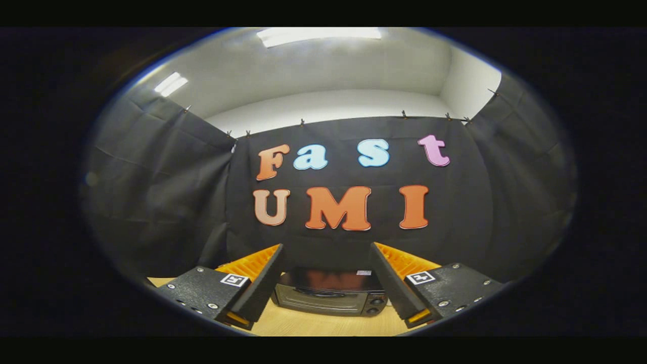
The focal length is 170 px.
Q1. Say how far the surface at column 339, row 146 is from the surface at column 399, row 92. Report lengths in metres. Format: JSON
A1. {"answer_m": 2.264}

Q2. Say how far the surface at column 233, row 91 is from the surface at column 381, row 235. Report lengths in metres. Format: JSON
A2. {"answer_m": 3.095}

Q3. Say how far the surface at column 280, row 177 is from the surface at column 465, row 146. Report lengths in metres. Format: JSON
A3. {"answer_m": 1.374}

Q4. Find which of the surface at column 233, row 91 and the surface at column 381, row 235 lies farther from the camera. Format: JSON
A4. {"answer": "surface at column 233, row 91"}

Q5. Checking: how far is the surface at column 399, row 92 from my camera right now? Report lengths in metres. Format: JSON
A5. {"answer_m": 2.186}

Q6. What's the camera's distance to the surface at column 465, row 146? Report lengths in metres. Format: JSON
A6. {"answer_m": 0.852}

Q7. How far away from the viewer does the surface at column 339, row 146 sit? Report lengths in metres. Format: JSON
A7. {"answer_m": 1.044}

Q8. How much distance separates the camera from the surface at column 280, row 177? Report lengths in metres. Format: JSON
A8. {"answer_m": 1.090}

